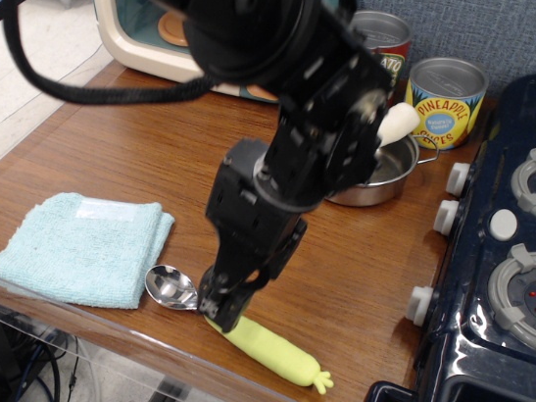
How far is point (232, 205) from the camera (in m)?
0.323
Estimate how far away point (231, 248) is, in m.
0.328
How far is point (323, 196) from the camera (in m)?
0.305
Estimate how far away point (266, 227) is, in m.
0.319
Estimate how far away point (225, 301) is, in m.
0.331
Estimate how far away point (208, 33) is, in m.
0.188
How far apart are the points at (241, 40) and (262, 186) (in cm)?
12.4
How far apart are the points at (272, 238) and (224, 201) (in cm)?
3.3
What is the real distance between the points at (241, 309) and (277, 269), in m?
0.071
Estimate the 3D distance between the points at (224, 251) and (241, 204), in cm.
2.8
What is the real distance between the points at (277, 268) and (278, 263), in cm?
0.5
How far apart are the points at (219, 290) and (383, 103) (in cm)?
12.4
